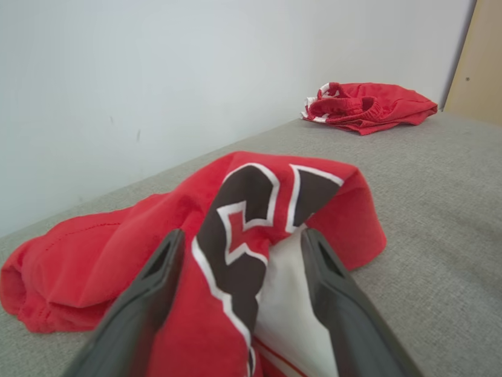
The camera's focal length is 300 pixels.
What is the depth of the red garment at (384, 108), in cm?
44.1
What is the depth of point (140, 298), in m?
0.076
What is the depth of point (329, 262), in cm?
8.7
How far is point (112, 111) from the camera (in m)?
0.432
